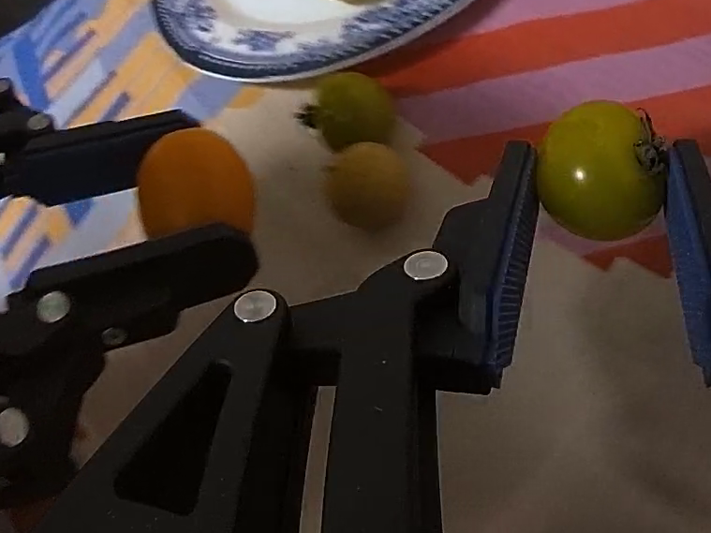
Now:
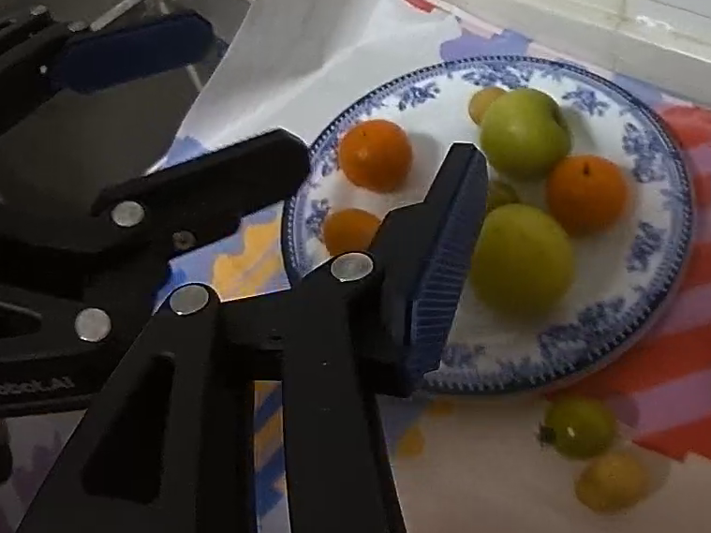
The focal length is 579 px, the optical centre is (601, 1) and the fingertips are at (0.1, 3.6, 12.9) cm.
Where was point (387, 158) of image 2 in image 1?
out of view
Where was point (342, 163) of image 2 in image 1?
out of view
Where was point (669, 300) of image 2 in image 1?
out of view
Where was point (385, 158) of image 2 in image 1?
out of view
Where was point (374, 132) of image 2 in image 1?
out of view
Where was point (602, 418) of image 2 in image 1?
[379, 104]
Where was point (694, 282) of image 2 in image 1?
out of view
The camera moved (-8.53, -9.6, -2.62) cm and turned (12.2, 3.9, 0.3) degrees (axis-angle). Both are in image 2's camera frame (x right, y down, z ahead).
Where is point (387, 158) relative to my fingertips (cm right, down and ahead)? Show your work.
Match in image 1: out of view, so can't triangulate
Depth ≈ 28.4 cm
Right of the camera ≈ -11.3 cm
Down from the camera ≈ 8.3 cm
From the fingertips = (right, down, depth) − fingertips = (-11.3, 8.3, 28.4) − (0.1, 3.6, 12.9) = (-11.4, 4.7, 15.5) cm
Between the fingers? no
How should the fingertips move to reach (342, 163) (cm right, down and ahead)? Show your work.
Match in image 1: out of view, so can't triangulate
Depth ≈ 28.5 cm
Right of the camera ≈ -14.1 cm
Down from the camera ≈ 8.8 cm
From the fingertips = (right, down, depth) − fingertips = (-14.1, 8.8, 28.5) − (0.1, 3.6, 12.9) = (-14.2, 5.2, 15.6) cm
Between the fingers? no
